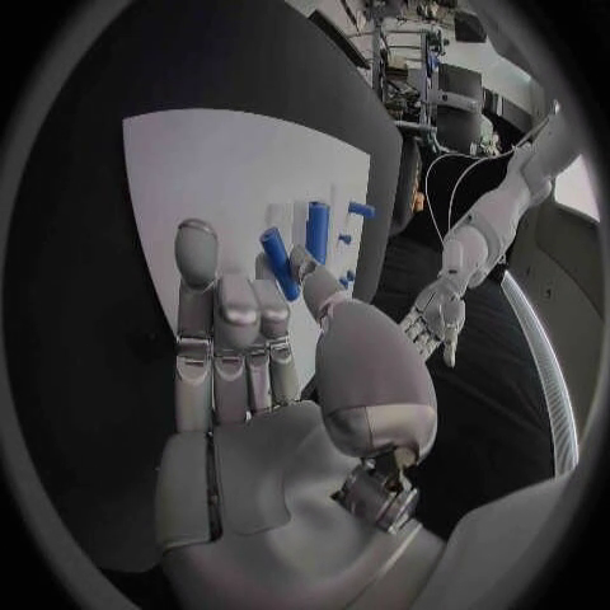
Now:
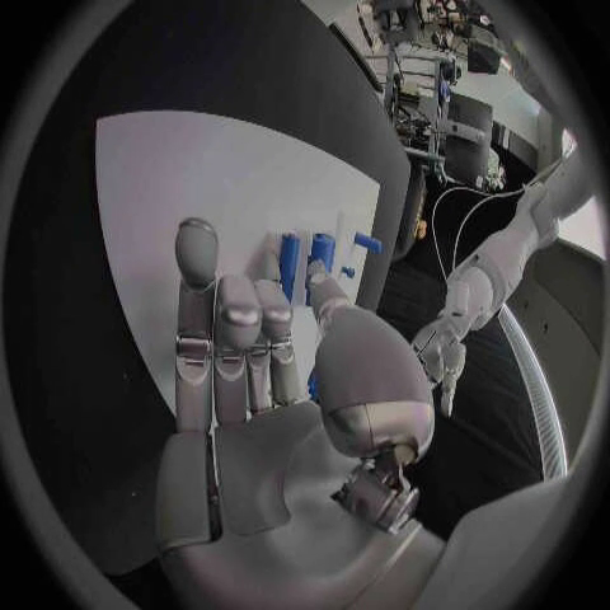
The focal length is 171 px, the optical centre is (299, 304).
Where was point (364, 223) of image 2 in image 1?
[358, 193]
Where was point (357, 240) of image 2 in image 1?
[352, 209]
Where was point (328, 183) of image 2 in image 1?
[320, 158]
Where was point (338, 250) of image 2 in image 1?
[334, 218]
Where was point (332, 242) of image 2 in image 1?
[326, 207]
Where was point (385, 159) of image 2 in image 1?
[375, 133]
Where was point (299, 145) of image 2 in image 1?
[292, 127]
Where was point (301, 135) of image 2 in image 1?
[293, 118]
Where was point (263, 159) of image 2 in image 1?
[262, 141]
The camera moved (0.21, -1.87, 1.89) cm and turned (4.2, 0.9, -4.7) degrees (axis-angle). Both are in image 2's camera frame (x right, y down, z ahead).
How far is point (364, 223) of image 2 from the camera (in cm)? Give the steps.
Same point in image 1: (358, 193)
Lens distortion: too large to triangulate
Estimated depth ~ 27.9 cm
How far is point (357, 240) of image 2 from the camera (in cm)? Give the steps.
Same point in image 1: (352, 209)
Lens distortion: too large to triangulate
Estimated depth ~ 24.9 cm
